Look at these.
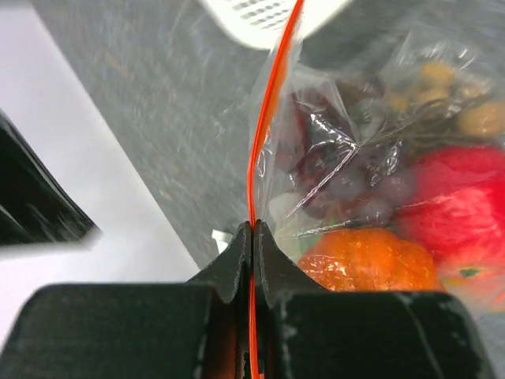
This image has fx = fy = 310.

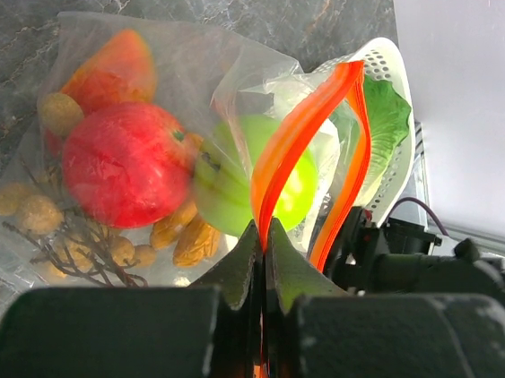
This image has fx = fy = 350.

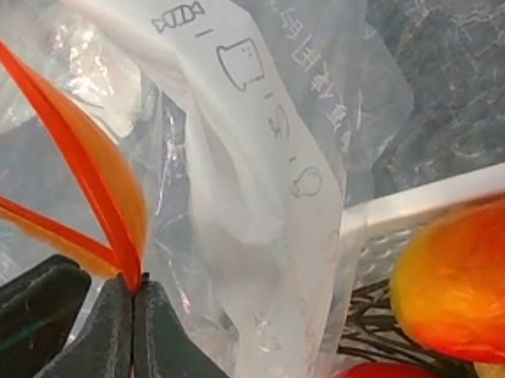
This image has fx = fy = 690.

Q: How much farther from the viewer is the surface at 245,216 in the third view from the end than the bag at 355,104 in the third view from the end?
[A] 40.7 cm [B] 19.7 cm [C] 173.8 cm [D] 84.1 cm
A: [B]
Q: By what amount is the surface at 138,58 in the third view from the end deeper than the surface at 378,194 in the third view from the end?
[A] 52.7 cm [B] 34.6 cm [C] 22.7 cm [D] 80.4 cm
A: [C]
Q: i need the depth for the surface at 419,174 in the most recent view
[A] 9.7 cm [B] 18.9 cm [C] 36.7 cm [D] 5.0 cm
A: [C]
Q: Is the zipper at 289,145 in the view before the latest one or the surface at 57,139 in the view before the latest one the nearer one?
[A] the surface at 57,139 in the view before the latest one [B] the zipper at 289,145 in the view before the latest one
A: [B]
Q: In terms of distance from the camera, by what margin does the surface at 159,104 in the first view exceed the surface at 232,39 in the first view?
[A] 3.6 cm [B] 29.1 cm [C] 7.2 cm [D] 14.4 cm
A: [D]
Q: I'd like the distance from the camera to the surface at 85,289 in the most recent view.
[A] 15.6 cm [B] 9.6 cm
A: [A]
